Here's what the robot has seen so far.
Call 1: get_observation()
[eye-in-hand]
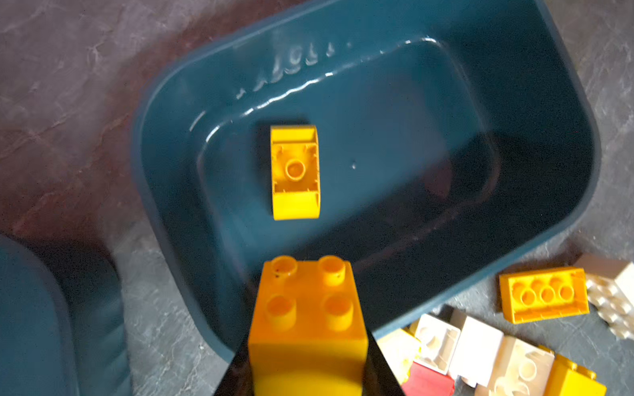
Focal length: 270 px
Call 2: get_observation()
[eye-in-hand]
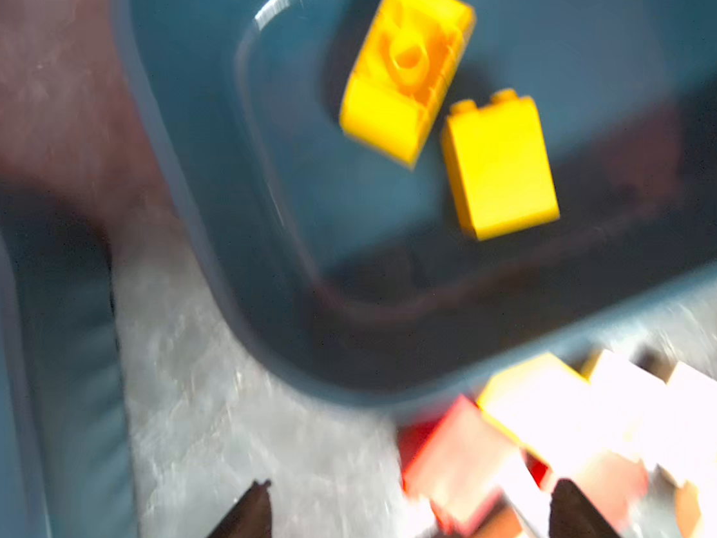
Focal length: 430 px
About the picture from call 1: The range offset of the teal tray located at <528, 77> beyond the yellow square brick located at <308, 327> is 105 mm.
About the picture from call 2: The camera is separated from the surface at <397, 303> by 189 mm.
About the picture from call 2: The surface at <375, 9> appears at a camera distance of 179 mm.
